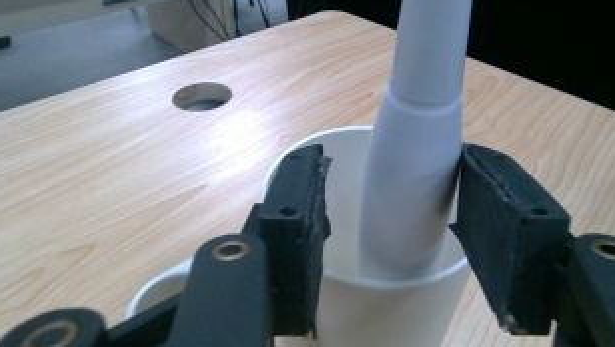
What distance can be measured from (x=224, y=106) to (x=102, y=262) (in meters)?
0.164

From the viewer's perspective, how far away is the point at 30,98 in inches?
59.36

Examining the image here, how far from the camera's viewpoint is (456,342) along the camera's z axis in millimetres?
202

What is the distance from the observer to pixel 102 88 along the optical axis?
39.0 centimetres

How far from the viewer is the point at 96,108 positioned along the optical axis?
0.365 meters

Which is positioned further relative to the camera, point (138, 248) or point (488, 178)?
point (138, 248)

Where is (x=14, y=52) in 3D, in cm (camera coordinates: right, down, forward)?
(-112.9, -47.2, 176.7)

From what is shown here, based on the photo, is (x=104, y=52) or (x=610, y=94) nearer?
(x=610, y=94)

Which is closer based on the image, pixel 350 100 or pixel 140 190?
pixel 140 190

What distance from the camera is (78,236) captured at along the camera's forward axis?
0.260m

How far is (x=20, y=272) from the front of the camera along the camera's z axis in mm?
241

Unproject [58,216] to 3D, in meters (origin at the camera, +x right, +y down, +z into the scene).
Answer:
(-0.146, 0.025, 0.272)

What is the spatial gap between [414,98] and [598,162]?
293 millimetres

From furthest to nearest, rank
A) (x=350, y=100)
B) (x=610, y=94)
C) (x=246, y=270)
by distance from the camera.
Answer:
(x=610, y=94) → (x=350, y=100) → (x=246, y=270)

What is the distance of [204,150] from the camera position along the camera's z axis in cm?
32.0

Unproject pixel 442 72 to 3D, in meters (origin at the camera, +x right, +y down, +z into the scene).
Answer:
(0.027, -0.020, 0.082)

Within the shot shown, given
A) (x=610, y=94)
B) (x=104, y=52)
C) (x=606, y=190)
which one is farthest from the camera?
(x=104, y=52)

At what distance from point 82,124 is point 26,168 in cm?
5.5

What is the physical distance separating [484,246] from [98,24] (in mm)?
2238

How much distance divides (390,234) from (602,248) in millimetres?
49

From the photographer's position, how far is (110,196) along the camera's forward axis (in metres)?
0.285

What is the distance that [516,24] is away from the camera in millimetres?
858

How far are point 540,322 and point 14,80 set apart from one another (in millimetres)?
1881
